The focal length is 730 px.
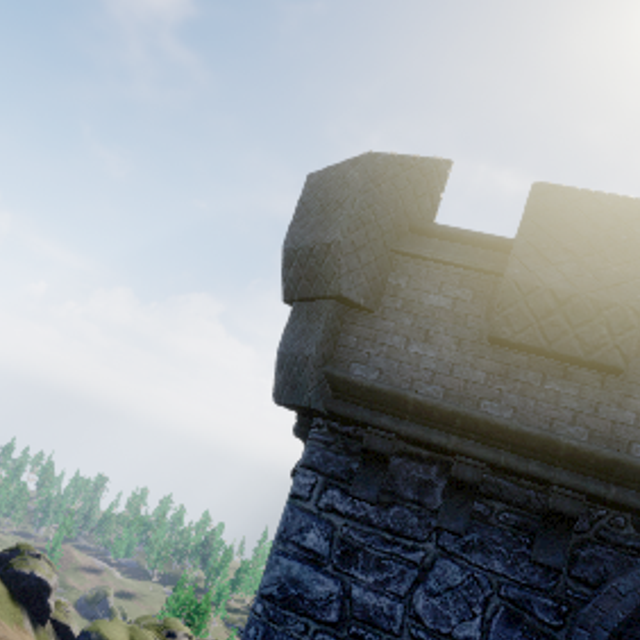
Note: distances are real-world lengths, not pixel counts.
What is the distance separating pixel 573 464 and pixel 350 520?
2.49 metres

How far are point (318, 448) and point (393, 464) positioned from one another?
92 centimetres

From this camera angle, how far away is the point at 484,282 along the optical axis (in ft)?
29.2

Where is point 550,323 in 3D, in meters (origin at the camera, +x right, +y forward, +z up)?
(2.35, 8.29, -0.04)

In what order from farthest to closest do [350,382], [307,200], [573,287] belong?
[307,200] → [350,382] → [573,287]

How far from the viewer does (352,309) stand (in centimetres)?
904

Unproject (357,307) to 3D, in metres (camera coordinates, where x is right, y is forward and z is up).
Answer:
(0.38, 8.94, 0.14)

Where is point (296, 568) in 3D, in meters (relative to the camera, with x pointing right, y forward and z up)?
(-0.34, 8.72, -2.97)

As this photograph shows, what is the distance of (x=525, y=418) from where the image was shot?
840 centimetres

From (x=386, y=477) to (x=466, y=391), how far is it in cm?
139

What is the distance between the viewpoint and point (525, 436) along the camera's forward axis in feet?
27.3

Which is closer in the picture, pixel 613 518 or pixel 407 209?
pixel 613 518

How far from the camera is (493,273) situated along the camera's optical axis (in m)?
8.85

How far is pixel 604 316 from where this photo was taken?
816 centimetres

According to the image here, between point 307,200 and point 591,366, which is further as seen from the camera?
point 307,200

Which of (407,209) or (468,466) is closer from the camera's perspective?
(468,466)

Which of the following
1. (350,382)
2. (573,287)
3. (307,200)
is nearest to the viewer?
(573,287)

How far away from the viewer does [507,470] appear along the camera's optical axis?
331 inches

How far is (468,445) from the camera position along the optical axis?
8466 millimetres

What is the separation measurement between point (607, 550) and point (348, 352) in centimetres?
340

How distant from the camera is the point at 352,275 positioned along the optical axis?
8.79 meters

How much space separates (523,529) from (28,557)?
5972cm

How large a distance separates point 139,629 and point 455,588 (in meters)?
47.1
